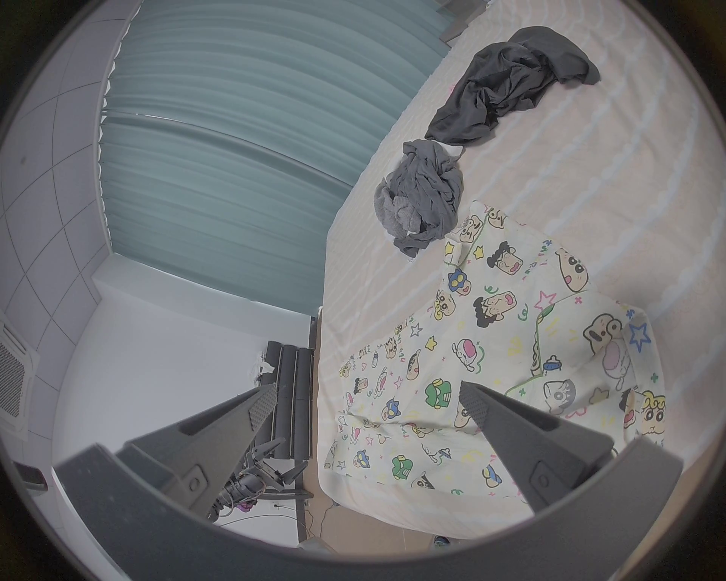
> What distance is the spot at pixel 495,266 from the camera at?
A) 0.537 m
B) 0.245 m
B
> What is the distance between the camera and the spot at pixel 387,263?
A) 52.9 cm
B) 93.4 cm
A
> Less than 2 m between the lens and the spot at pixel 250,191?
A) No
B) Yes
B
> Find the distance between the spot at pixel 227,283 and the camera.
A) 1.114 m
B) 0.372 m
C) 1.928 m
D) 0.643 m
C
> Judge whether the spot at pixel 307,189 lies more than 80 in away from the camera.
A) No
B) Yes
A
